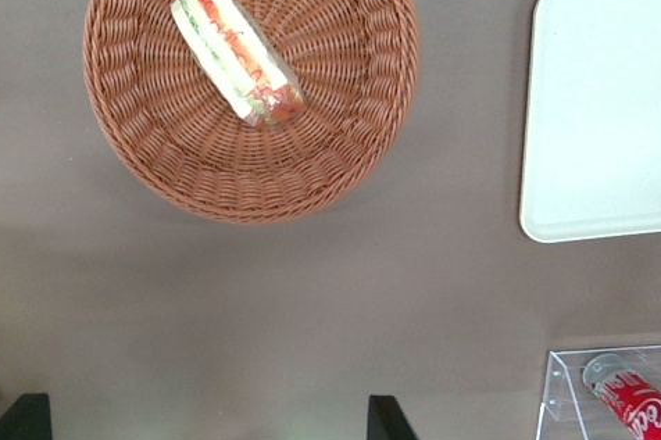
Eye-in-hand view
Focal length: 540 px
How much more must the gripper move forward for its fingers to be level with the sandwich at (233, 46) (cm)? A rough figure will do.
29 cm.
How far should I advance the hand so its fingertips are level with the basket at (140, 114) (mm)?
381 mm.
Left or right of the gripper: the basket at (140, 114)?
Left.
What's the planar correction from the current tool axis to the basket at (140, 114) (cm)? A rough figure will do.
9 cm left, then 10 cm up.
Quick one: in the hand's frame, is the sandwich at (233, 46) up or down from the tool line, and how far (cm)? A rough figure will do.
15 cm up.
